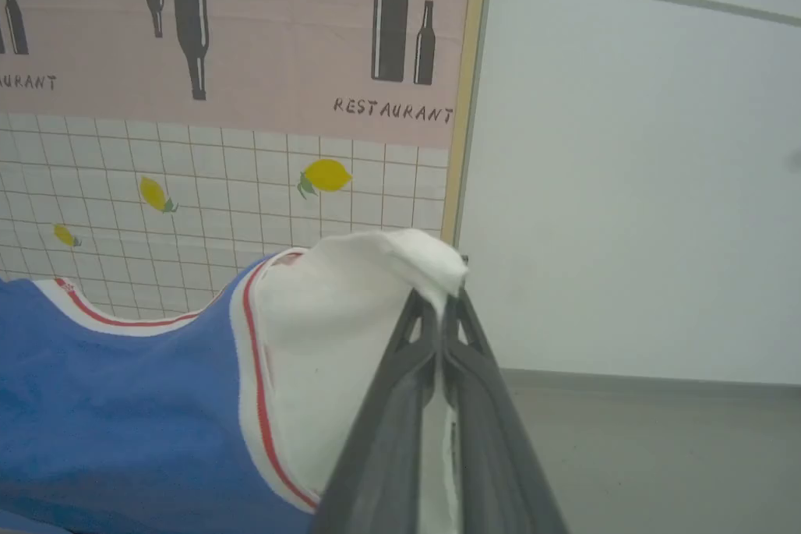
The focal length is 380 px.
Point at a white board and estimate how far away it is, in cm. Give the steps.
Position in the image: (693, 226)
Edge pixels: (677, 378), (719, 12)
Size in pixels = sqrt((719 - 677)^2 + (378 - 12)^2) = 368 px
Physical size ≈ 72.6 cm
Distance from the camera = focal length * physical size / size in pixels = 380 * 72.6 / 368 = 75.0 cm
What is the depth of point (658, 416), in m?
0.827
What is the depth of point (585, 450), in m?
0.732
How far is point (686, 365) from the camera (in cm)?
85.0
